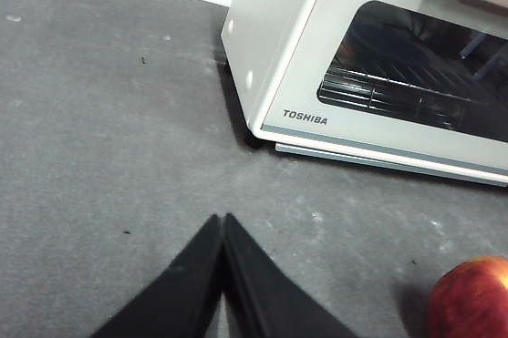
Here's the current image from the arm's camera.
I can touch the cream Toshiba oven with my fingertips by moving 134 millimeters to the right, 46 millimeters up and 207 millimeters forward.
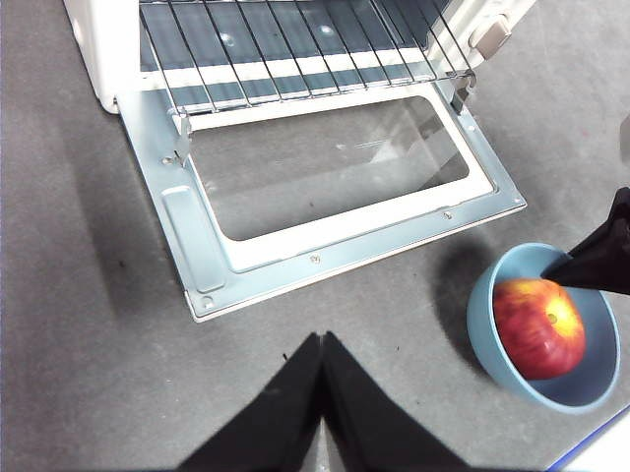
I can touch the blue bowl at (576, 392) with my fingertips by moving 176 millimeters to the right, 141 millimeters down and 150 millimeters forward.
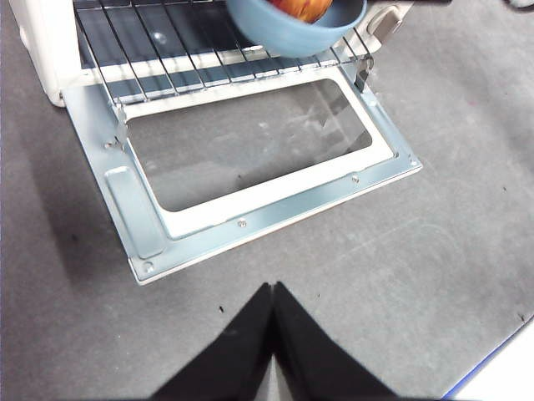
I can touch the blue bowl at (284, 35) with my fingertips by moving 8 millimeters to the right, 89 millimeters up and 227 millimeters forward.
